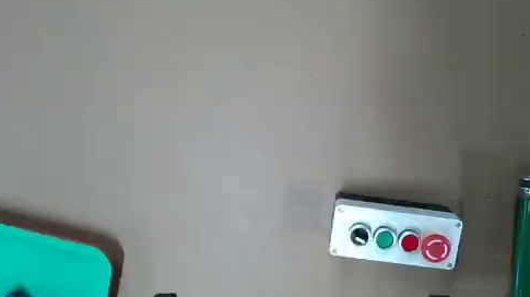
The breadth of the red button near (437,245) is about 37 mm.
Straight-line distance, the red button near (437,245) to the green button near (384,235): 70 mm.
